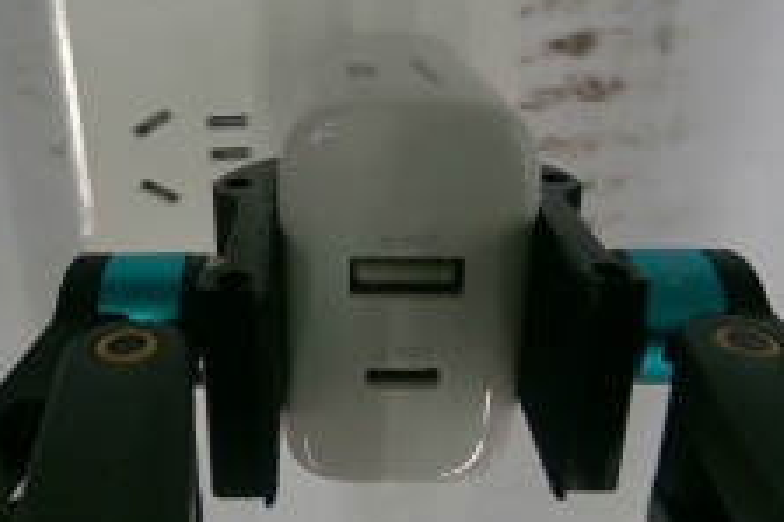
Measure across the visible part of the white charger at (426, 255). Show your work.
True size ≈ 2.9 cm
Edges: (285, 255), (526, 255)
Size in the image = 526 − 285 = 241 px
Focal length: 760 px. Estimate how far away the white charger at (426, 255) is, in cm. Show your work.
Depth = focal length × true size ÷ size in the image = 760 × 2.9 ÷ 241 = 9.1 cm
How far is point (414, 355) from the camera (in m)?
0.095
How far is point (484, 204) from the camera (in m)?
0.090
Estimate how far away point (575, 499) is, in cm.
21.0
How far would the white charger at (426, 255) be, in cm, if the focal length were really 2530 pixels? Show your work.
Depth = focal length × true size ÷ size in the image = 2530 × 2.9 ÷ 241 = 30.4 cm
